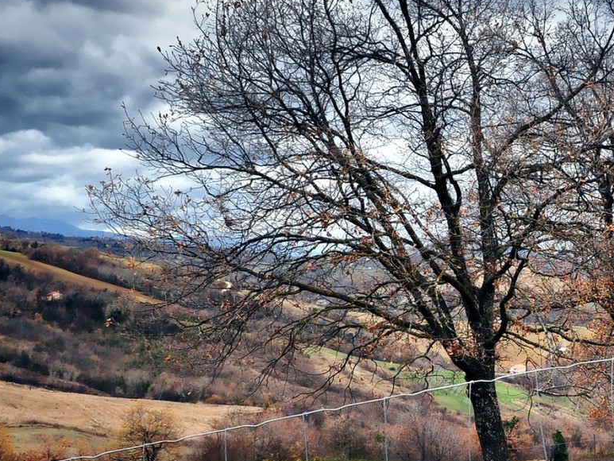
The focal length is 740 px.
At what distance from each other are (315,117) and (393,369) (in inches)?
210

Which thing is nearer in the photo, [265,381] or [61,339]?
[265,381]

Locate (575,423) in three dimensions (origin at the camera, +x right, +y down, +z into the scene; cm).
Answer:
(550, 395, 1429)

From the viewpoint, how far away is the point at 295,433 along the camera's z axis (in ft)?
56.6

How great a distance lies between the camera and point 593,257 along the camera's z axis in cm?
1313

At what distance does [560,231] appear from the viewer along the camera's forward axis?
1269cm

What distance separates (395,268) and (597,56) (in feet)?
22.8

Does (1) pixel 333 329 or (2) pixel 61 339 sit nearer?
(1) pixel 333 329

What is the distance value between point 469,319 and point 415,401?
4.08 metres

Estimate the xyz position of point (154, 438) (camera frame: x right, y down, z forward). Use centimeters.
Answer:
(-394, 547, 1983)

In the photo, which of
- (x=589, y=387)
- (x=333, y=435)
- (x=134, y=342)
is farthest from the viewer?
(x=134, y=342)

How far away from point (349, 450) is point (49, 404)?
849 centimetres

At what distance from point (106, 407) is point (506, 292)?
492 inches

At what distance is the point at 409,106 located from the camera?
13912 mm

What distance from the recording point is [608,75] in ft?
47.7

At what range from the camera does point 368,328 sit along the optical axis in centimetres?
1364

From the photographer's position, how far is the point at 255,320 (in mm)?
13970

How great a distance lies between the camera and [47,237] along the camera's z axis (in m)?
26.9

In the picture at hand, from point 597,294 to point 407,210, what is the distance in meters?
4.43

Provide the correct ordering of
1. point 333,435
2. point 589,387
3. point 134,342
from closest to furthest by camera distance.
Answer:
1. point 589,387
2. point 333,435
3. point 134,342

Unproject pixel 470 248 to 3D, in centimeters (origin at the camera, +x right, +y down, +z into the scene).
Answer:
(304, 32, 1347)

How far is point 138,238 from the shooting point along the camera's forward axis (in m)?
13.3
